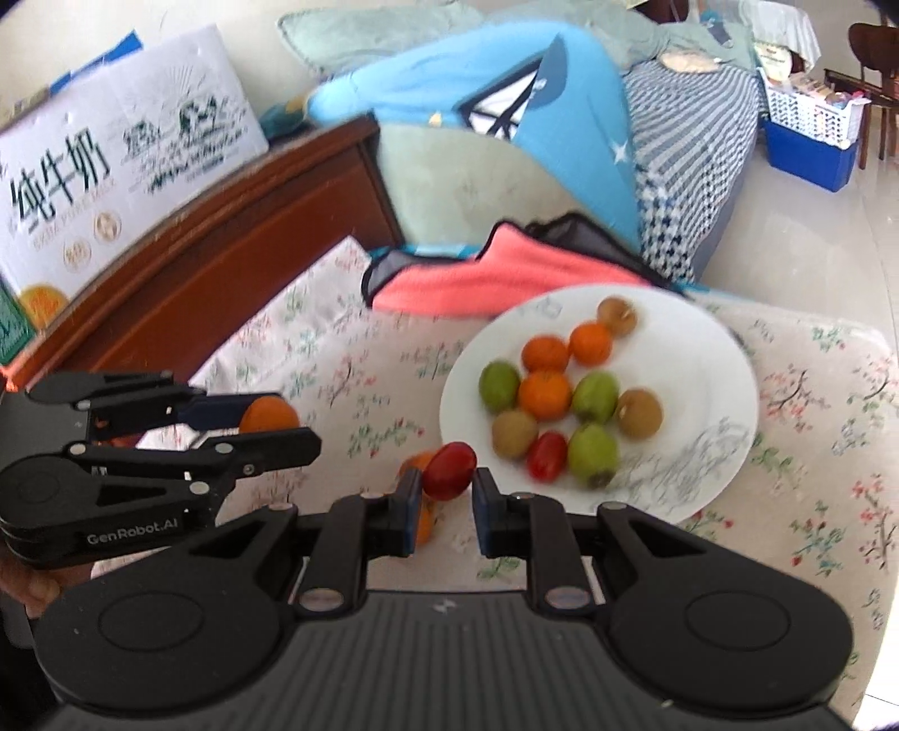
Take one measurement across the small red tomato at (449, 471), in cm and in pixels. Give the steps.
Physical size ~ 2.3 cm
Edges: (431, 498), (468, 445)
Apparent size = sqrt((468 - 431)**2 + (498 - 445)**2) = 65 px
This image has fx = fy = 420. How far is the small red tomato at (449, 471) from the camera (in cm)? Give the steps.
Distance = focal length * physical size / apparent size = 420 * 2.3 / 65 = 14.9 cm
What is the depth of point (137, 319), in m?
0.325
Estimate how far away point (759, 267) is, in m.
0.767
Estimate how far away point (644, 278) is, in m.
0.295
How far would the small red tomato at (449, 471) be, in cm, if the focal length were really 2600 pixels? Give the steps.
Distance = focal length * physical size / apparent size = 2600 * 2.3 / 65 = 92.0 cm
